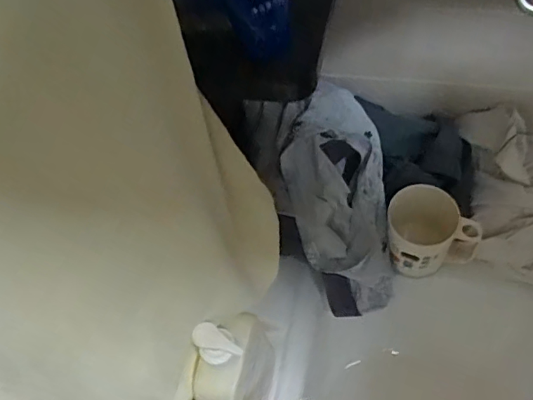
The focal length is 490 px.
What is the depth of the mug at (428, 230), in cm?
59.8
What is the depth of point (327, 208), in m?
0.544
